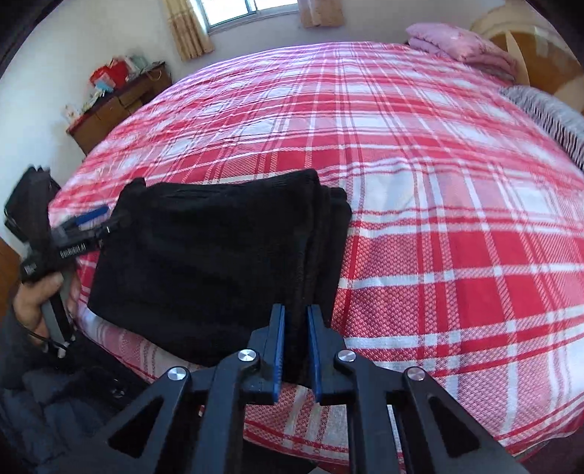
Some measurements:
Tell me the distance between the camera and the point at (433,88). Give it in cm. Tell me briefly. 36.5 centimeters or so.
what's the real distance the bed at (421,188) to the point at (264,114)
Give it in cm. Tell me briefly. Somewhere around 29.7 centimeters.
The point at (399,226): how much farther than the point at (179,416)? Give it in cm. Tell me briefly. Looks like 11.1 centimeters.
Can you tell how far the bed at (421,188) is from the camera? Give it in cm. Answer in a sentence. It's about 16.9 centimeters away.
Need to know if the point at (264,114) is further from the camera than the point at (319,248). True or false? True.
ok so the point at (327,309) and the point at (141,352), which one is further away from the camera in this shot
Answer in a sentence. The more distant is the point at (141,352).
Taking depth into account, what's the distance between the point at (327,309) and the point at (433,88)? Give it in cm. Tell me briefly. About 54.2 centimeters, straight-line.
